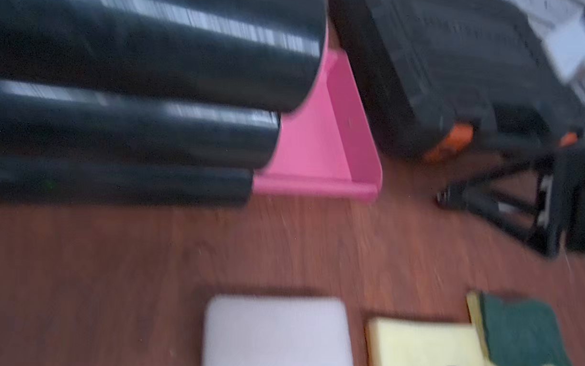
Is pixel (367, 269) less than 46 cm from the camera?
Yes.
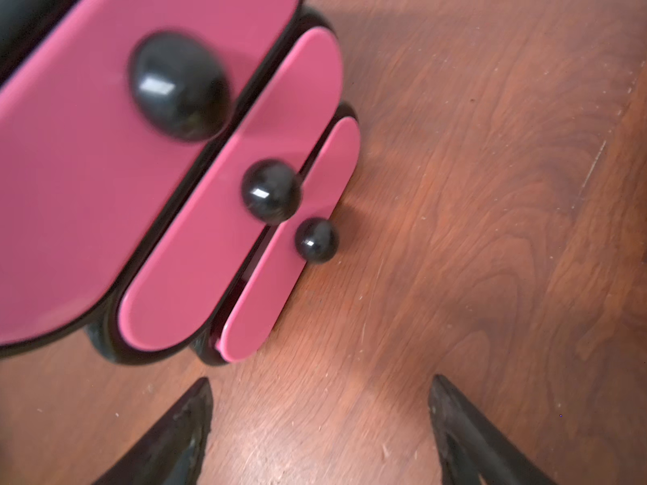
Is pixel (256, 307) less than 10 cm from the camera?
No.
